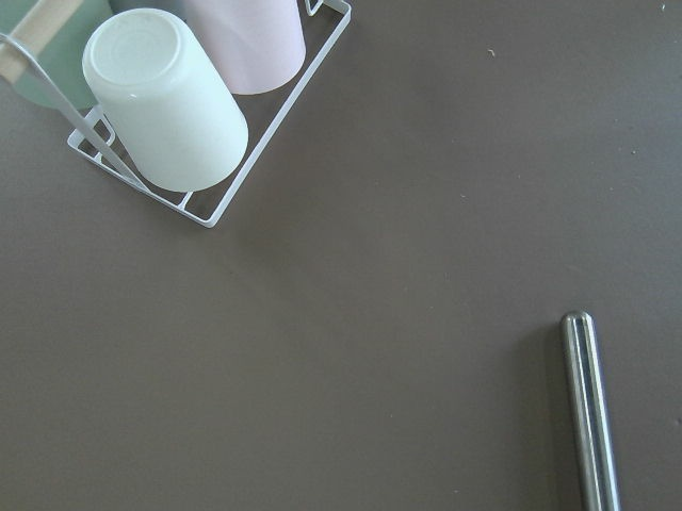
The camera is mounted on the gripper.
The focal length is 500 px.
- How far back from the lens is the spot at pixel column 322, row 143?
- Around 0.416 m.
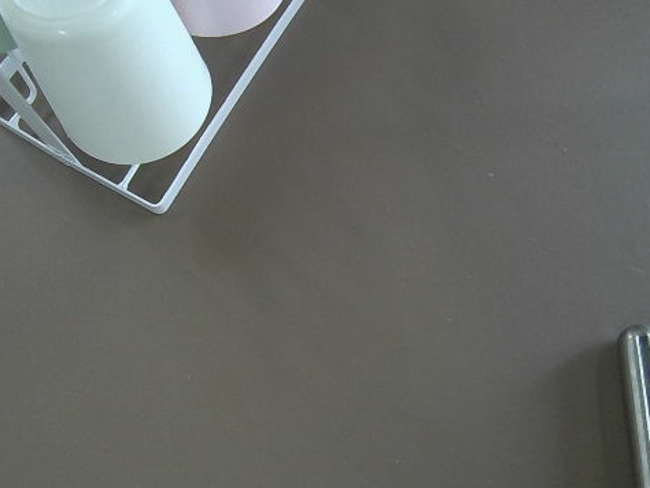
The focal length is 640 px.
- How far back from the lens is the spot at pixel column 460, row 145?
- Around 0.409 m.
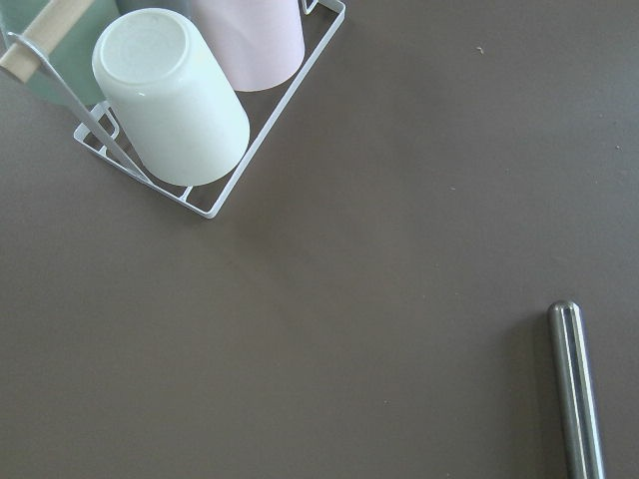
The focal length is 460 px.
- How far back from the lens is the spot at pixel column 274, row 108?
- Around 0.408 m.
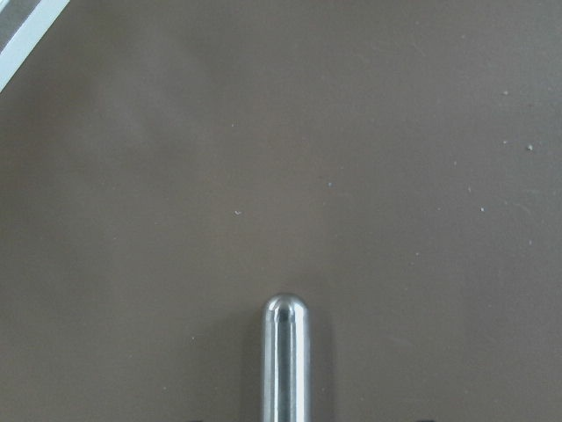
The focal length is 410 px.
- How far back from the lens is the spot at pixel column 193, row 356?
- Around 0.211 m.
